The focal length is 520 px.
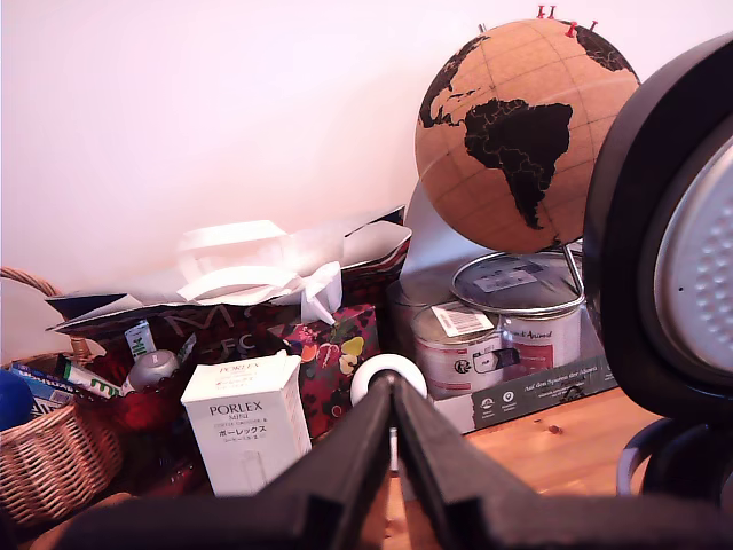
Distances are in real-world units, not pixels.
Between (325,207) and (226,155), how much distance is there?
13.9cm

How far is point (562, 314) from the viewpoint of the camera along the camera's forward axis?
0.485 meters

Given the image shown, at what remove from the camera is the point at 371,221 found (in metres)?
0.556

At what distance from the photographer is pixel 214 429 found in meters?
0.395

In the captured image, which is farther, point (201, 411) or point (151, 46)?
point (151, 46)

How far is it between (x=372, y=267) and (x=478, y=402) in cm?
16.3

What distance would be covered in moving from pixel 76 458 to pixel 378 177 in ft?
1.477

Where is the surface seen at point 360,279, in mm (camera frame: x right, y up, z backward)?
(-10, -6, -524)

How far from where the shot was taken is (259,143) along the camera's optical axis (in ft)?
2.081

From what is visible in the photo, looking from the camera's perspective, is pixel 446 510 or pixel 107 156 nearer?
pixel 446 510

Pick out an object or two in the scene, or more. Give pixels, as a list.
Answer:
- cork globe (517, 132)

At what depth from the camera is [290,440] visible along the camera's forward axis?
1.320ft

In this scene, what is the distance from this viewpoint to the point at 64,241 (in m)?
0.637

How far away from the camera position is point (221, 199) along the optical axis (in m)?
0.651

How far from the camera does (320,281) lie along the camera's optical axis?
467 mm

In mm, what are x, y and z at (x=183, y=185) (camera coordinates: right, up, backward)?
(-228, 108, -637)

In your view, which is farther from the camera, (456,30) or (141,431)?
(456,30)

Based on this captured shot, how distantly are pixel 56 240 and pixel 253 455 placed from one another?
41.3 cm
